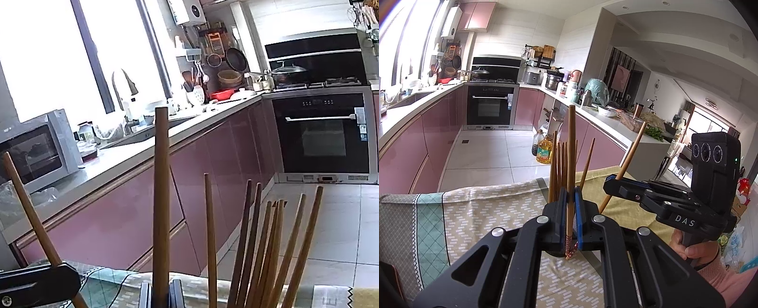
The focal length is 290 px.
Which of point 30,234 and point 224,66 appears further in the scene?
point 224,66

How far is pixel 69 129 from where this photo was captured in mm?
1067

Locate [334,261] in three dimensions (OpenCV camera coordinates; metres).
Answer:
(0.789, 0.523, 1.342)

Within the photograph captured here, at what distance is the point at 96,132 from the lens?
5.248 feet

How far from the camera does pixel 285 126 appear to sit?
2288mm

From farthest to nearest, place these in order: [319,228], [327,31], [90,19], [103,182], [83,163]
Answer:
[327,31] → [90,19] → [319,228] → [83,163] → [103,182]

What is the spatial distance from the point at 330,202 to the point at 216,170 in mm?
974

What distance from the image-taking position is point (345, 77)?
7.226ft

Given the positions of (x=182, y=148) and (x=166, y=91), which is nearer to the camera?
(x=182, y=148)

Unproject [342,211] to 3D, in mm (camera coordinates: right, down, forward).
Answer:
(1064, 338, 1800)

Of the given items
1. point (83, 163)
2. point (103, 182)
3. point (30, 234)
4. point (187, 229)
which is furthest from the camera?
point (187, 229)

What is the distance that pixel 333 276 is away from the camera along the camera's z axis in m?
1.241

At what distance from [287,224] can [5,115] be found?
5.779 feet

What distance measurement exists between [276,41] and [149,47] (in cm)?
114.0

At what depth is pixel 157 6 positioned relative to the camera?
7.428 feet

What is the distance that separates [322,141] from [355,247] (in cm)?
100.0

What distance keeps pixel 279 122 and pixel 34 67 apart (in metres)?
1.805

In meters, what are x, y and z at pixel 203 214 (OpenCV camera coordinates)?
(0.071, 0.300, 1.446)

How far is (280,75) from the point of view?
91.34 inches

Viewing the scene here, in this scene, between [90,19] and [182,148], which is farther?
[90,19]

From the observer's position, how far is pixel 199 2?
98.80 inches

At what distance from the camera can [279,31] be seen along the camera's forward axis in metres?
2.541

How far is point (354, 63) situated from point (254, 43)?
95.7 centimetres
